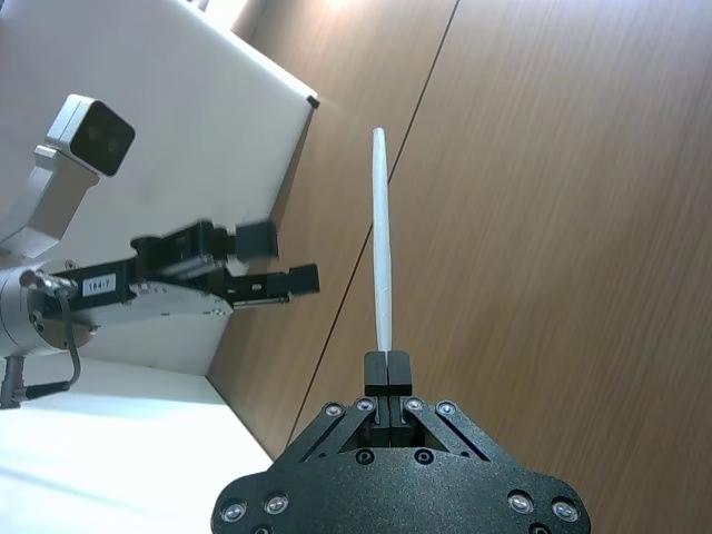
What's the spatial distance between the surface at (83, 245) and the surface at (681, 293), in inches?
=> 32.6
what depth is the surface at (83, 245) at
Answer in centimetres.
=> 73.9
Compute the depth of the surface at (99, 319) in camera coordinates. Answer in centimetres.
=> 33.2
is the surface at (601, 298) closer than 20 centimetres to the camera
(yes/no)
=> No.
